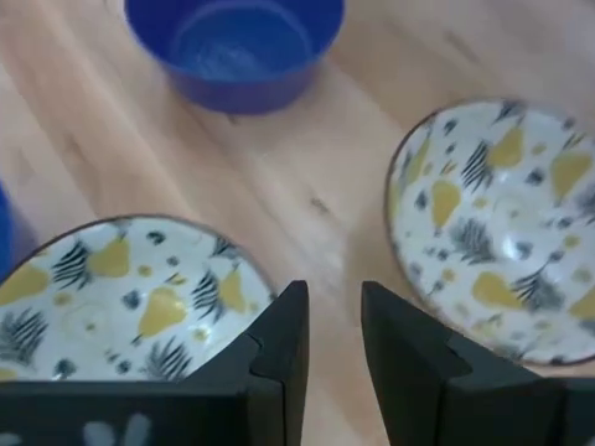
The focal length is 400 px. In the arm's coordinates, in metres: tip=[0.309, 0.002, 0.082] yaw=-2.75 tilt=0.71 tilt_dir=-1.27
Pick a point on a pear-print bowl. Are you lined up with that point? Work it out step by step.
Pear-print bowl: pixel (136, 295)
Spot straight below the gripper: (305, 327)
Offset right in the image ~ -0.077 m
Offset up in the image ~ 0.011 m
Image right, in the arm's axes = (cos(yaw), sin(yaw)) = (cos(-2.75), sin(-2.75)) = (-0.924, -0.382)
Image up, in the arm's axes = (-sin(yaw), cos(yaw)) = (0.382, -0.924)
Move = offset right * image right + offset up * image up = -0.077 * (-0.924, -0.382) + 0.011 * (0.382, -0.924) = (0.075, 0.019) m
Goal = tip + move = (0.309, 0.002) + (0.075, 0.019) = (0.384, 0.021) m
Length of the move = sqrt(0.075**2 + 0.019**2) = 0.077 m
Lined up (within 0.02 m)? 0.077 >= 0.02, so no
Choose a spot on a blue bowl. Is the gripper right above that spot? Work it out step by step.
Blue bowl: pixel (238, 48)
Spot straight below the gripper: (305, 327)
Offset right in the image ~ -0.042 m
Offset up in the image ~ 0.172 m
Image right, in the arm's axes = (cos(yaw), sin(yaw)) = (cos(-2.75), sin(-2.75)) = (-0.924, -0.382)
Image up, in the arm's axes = (-sin(yaw), cos(yaw)) = (0.382, -0.924)
Move = offset right * image right + offset up * image up = -0.042 * (-0.924, -0.382) + 0.172 * (0.382, -0.924) = (0.105, -0.143) m
Goal = tip + move = (0.309, 0.002) + (0.105, -0.143) = (0.414, -0.141) m
Length of the move = sqrt(0.105**2 + (-0.143)**2) = 0.177 m
Lined up (within 0.02 m)? 0.177 >= 0.02, so no
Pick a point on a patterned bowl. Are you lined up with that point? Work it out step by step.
Patterned bowl: pixel (520, 217)
Spot straight below the gripper: (305, 327)
Offset right in the image ~ 0.114 m
Offset up in the image ~ 0.057 m
Image right, in the arm's axes = (cos(yaw), sin(yaw)) = (cos(-2.75), sin(-2.75)) = (-0.924, -0.382)
Image up, in the arm's axes = (-sin(yaw), cos(yaw)) = (0.382, -0.924)
Move = offset right * image right + offset up * image up = 0.114 * (-0.924, -0.382) + 0.057 * (0.382, -0.924) = (-0.084, -0.096) m
Goal = tip + move = (0.309, 0.002) + (-0.084, -0.096) = (0.225, -0.094) m
Length of the move = sqrt((-0.084)**2 + (-0.096)**2) = 0.128 m
Lined up (within 0.02 m)? 0.128 >= 0.02, so no
